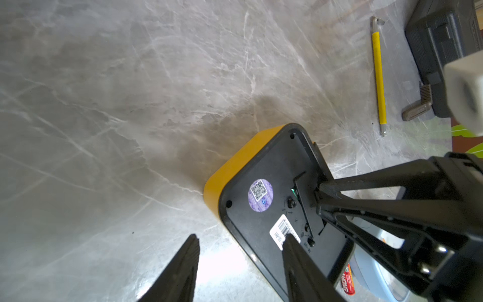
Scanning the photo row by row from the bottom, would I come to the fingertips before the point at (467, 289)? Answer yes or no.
No.
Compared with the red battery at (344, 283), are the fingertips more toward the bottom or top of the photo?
Top.
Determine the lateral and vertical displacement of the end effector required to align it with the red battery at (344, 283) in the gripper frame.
Right 0.137 meters / down 0.159 meters.
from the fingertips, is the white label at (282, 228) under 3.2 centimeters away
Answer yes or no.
No.
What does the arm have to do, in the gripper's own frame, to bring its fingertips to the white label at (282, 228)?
Right 0.034 meters / down 0.028 meters / forward 0.034 meters.
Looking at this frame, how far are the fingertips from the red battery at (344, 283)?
approx 0.218 meters
